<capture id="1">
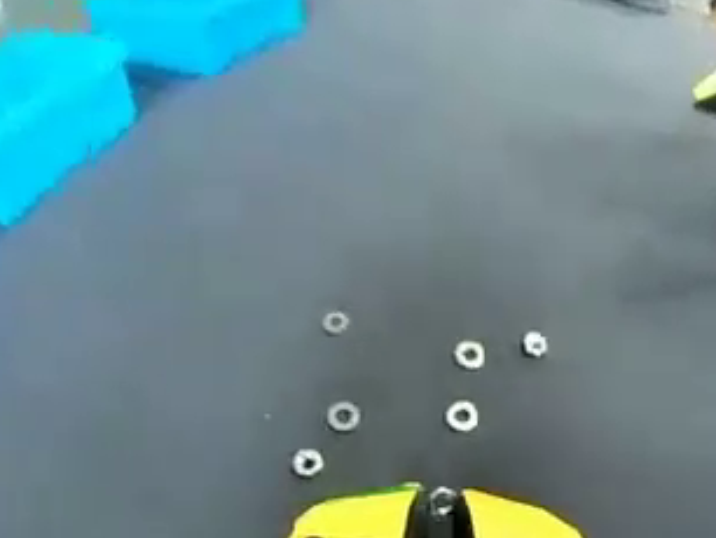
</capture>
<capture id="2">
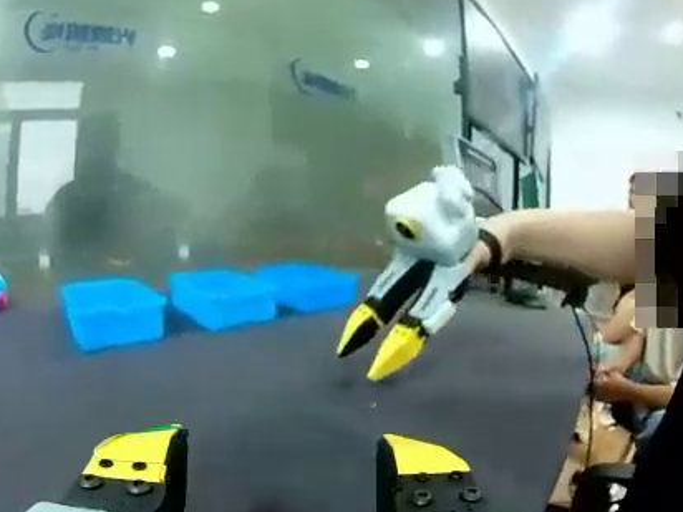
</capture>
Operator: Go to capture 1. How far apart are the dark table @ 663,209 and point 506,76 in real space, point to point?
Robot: 14.8 centimeters
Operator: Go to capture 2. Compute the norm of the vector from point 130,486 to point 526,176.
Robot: 166.1 centimeters
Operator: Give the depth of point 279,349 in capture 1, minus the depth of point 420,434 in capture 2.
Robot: -8.9 centimeters
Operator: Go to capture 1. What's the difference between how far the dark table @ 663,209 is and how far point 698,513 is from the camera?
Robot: 9.9 centimeters
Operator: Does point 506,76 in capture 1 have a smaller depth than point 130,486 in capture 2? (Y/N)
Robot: N
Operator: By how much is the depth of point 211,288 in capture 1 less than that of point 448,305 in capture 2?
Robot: 13.0 centimeters
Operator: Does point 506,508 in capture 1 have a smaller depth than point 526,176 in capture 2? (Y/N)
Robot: Y
